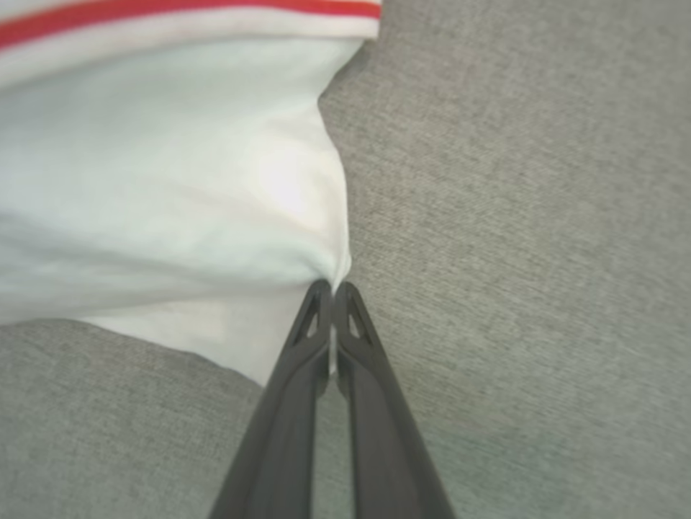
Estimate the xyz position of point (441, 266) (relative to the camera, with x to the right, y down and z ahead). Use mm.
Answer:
(29, 2, 109)

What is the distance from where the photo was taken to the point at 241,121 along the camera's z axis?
102 mm

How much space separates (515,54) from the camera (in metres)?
0.108

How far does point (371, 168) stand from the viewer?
0.106 meters

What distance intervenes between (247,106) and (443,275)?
0.077 metres

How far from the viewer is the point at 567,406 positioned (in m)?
0.113

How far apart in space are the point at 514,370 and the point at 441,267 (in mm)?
39

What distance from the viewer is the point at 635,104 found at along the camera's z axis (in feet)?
0.367

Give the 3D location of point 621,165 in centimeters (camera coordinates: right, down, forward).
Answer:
(8.4, -2.9, 11.2)

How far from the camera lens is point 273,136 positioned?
0.339 feet

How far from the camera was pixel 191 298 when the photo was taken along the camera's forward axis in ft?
0.344

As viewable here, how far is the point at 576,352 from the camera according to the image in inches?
4.44

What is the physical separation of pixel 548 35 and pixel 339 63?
64 mm

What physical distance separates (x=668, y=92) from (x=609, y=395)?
0.096 m

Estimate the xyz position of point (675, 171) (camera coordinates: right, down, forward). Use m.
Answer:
(0.102, -0.027, 0.114)

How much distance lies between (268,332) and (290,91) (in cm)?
7.2

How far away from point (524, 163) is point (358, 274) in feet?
0.196

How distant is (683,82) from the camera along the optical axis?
11.3cm
